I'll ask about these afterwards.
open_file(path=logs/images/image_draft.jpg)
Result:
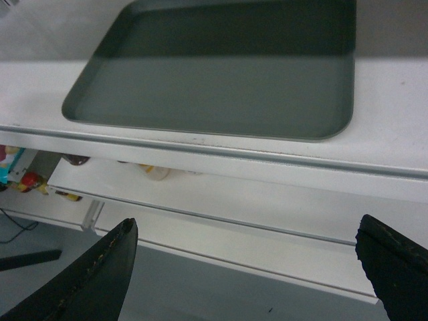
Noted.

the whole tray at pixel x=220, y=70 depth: 339 mm
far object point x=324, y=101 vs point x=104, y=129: point x=104, y=129
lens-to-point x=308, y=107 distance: 277 mm
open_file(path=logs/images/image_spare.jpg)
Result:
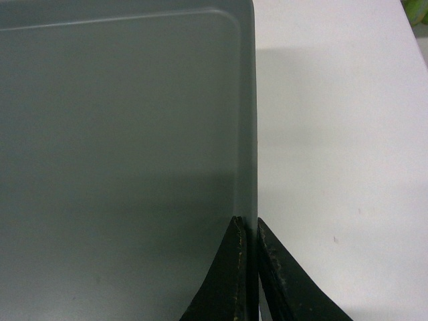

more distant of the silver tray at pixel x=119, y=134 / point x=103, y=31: point x=103, y=31
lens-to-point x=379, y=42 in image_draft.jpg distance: 298 mm
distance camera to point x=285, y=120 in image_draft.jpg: 276 mm
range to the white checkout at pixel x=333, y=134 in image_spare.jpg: 211 mm
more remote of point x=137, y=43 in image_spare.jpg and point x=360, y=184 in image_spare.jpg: point x=360, y=184 in image_spare.jpg
